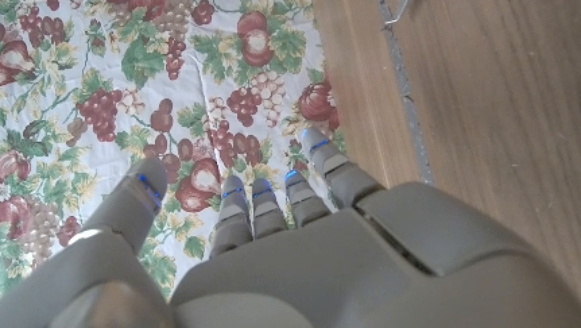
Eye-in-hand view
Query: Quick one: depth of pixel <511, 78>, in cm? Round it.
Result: 16
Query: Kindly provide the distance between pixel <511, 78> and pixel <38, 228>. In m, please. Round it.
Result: 0.64
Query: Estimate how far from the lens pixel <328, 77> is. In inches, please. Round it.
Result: 21
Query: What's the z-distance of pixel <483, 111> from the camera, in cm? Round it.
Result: 18
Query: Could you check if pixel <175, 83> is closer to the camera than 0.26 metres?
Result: No.
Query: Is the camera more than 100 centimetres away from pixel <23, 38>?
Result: No.
